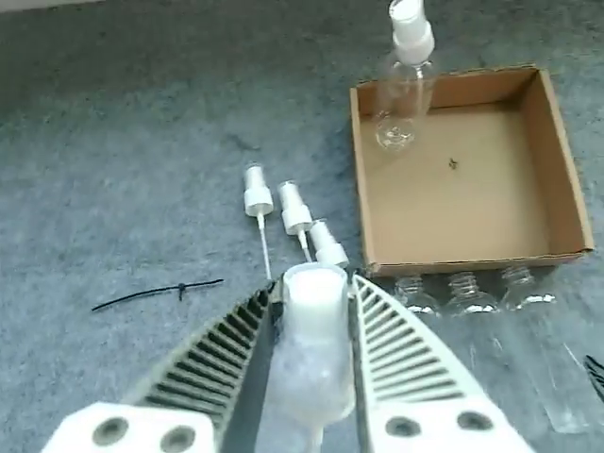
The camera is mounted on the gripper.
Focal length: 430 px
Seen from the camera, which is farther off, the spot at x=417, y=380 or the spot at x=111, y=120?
the spot at x=111, y=120

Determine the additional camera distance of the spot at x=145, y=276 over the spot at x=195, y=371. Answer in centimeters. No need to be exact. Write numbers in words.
twenty-six centimetres

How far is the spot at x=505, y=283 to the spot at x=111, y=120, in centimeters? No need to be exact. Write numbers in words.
thirty-seven centimetres

